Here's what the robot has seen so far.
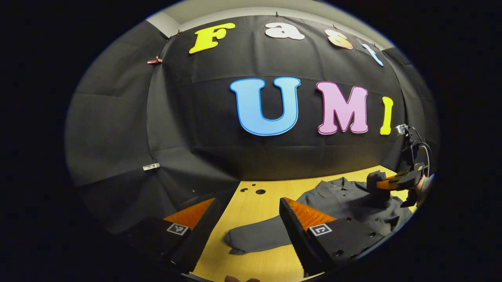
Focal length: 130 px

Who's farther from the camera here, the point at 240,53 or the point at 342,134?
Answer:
the point at 342,134
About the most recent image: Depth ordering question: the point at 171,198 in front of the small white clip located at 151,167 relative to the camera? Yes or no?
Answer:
no
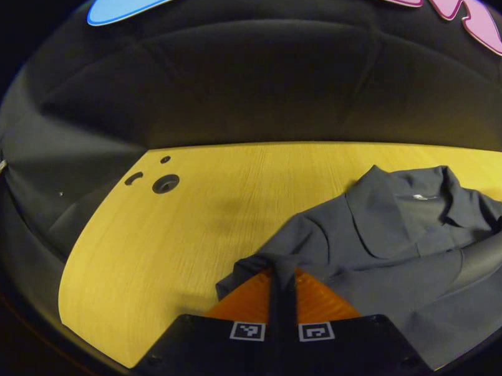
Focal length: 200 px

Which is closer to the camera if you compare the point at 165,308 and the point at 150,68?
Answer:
the point at 165,308
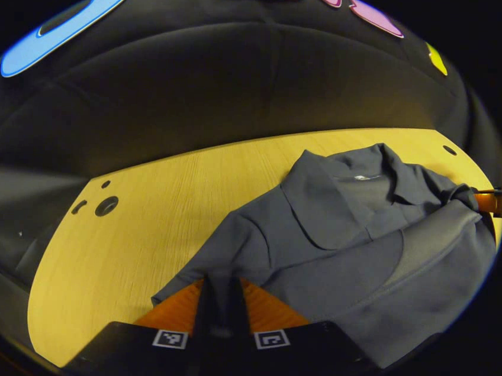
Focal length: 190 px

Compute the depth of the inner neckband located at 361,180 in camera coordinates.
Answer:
22.9 centimeters
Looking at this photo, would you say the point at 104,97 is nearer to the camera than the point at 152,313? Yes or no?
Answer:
no
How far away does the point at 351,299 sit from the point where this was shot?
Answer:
11.1 centimeters
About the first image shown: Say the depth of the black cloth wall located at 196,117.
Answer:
61.0 centimeters
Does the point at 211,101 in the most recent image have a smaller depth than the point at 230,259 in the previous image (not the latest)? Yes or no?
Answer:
no
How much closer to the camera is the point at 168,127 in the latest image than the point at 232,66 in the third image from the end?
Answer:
21.0 centimeters
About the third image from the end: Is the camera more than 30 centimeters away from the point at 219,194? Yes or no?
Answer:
yes
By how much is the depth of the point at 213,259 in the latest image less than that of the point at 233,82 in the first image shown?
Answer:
37.6 centimeters
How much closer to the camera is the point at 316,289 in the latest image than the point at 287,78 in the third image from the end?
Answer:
38.4 centimeters
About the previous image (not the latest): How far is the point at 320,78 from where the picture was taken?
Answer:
23.9 centimeters
